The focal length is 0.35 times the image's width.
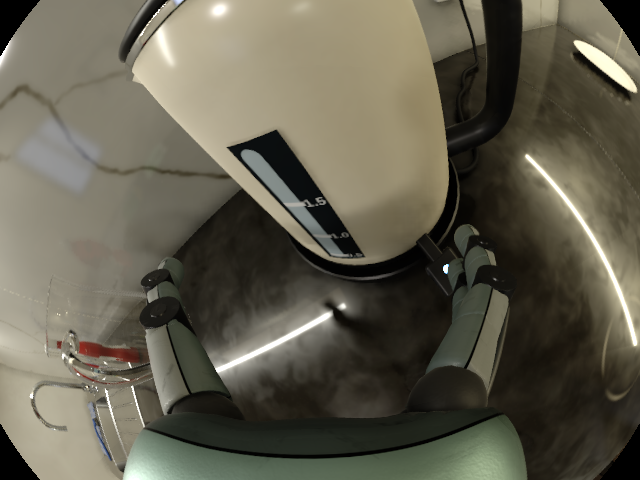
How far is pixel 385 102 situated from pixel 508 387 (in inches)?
8.84

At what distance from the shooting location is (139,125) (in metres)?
0.163

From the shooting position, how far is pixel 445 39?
0.686 feet

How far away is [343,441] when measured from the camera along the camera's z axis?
23 mm

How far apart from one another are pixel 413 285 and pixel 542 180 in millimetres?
186

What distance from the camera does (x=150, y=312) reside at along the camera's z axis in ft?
0.222

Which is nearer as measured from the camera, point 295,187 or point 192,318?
point 295,187

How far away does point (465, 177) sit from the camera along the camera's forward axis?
0.184 metres

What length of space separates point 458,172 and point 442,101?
125 millimetres

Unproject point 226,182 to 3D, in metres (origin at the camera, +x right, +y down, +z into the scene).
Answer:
(-0.133, -0.082, 0.291)

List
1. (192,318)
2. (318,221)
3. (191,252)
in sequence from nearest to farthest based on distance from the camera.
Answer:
1. (318,221)
2. (192,318)
3. (191,252)

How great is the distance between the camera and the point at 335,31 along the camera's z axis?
0.038 meters

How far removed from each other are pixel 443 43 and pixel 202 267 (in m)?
0.520

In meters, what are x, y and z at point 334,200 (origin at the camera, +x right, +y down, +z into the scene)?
(0.006, -0.017, 0.095)

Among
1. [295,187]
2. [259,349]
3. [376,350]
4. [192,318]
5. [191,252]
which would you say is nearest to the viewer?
[295,187]

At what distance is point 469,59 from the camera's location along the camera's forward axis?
0.727 feet

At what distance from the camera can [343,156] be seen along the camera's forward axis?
0.243 feet

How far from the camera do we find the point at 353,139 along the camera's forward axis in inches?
2.70

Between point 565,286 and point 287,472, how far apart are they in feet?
0.808

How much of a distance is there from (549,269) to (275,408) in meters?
0.305

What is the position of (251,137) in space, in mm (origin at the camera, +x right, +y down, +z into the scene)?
(-22, -33, 65)

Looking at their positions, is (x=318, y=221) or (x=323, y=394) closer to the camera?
(x=318, y=221)

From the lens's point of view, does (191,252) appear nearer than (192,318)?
No
